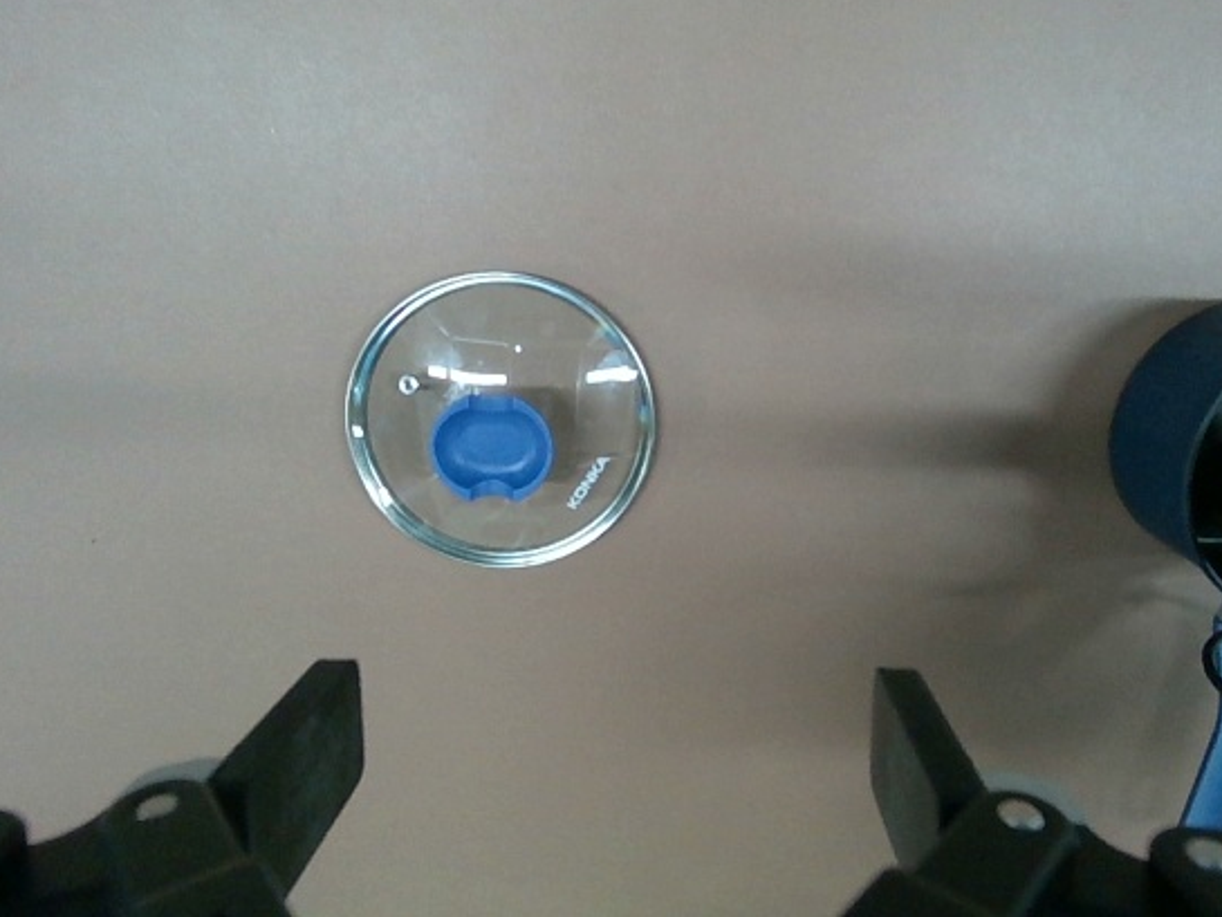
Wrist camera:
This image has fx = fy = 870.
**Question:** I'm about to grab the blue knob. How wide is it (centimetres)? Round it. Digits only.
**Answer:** 6

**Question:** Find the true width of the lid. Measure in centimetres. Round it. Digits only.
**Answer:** 17

